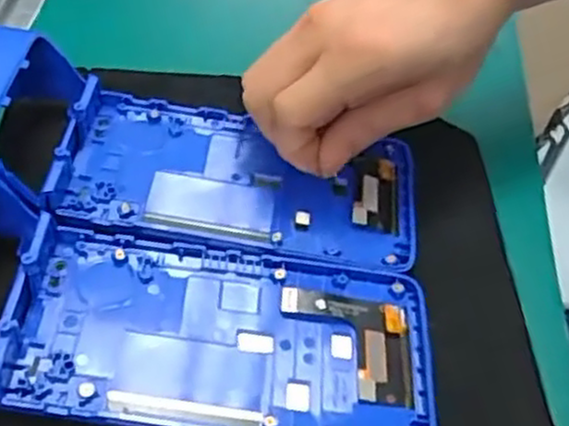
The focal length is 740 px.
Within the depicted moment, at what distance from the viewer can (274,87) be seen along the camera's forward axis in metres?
0.331

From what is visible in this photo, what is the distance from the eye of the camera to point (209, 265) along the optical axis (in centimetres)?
32.2

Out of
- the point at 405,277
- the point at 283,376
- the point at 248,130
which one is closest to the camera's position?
the point at 283,376

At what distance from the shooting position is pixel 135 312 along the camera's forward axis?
1.004 ft

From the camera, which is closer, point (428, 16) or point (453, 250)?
point (428, 16)

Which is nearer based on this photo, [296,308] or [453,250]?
[296,308]

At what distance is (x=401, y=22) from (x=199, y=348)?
15.8cm

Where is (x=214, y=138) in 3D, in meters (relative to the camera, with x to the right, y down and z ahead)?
(-0.035, -0.038, 0.370)

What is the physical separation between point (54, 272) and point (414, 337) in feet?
0.503

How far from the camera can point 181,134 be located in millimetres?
369

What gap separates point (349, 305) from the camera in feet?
1.048

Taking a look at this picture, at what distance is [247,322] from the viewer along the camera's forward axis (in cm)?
31.0

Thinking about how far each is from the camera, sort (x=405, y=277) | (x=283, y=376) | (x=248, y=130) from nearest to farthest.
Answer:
(x=283, y=376) → (x=405, y=277) → (x=248, y=130)

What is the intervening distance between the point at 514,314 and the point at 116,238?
17.7 centimetres

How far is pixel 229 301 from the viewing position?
1.033ft

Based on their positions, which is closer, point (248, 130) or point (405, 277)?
point (405, 277)

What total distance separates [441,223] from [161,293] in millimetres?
136

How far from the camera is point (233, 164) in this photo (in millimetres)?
362

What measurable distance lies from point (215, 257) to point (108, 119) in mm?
100

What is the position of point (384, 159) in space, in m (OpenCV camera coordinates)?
(0.050, -0.028, 0.376)

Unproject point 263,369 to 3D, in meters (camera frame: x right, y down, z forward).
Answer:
(-0.009, 0.061, 0.300)

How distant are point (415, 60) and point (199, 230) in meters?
0.119

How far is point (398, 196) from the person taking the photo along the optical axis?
0.365 m
